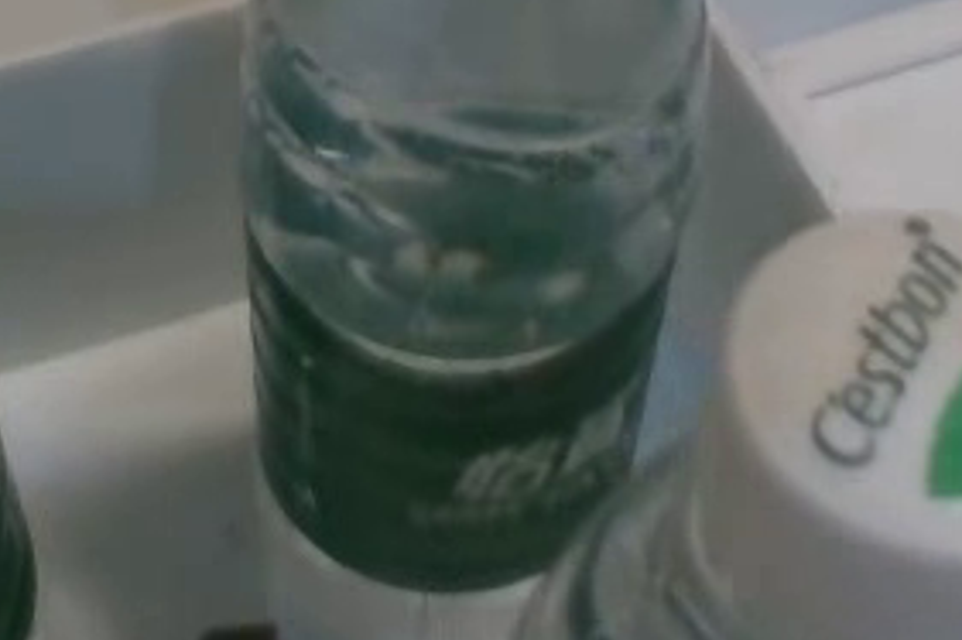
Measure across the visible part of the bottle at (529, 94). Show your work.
True size ≈ 5.5 cm
Opposite edges: (244, 94), (700, 94)
Size in the image = 700 - 244 = 456 px
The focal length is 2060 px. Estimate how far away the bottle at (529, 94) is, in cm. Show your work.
Distance = focal length × true size / size in the image = 2060 × 5.5 / 456 = 24.8 cm
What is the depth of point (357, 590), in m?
0.31
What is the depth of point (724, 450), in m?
0.15
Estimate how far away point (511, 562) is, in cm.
30.2
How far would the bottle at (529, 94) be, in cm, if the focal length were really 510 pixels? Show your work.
Distance = focal length × true size / size in the image = 510 × 5.5 / 456 = 6.2 cm
